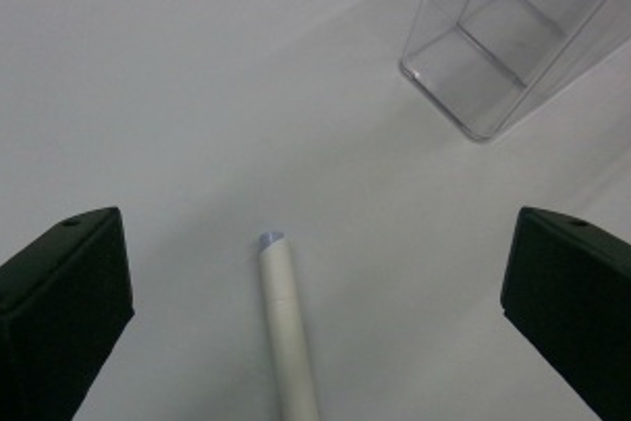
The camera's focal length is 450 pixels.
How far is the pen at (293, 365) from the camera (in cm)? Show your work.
Physical span ≈ 1.3 cm
Opposite edges: (275, 368), (310, 363)
Span in pixels = √((310 − 275)² + (368 − 363)²) = 35 px
Distance = focal length × physical span ÷ span in pixels = 450 × 1.3 ÷ 35 = 16.7 cm
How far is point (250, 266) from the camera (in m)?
0.190
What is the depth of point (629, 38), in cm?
23.6
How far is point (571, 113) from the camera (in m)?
0.219
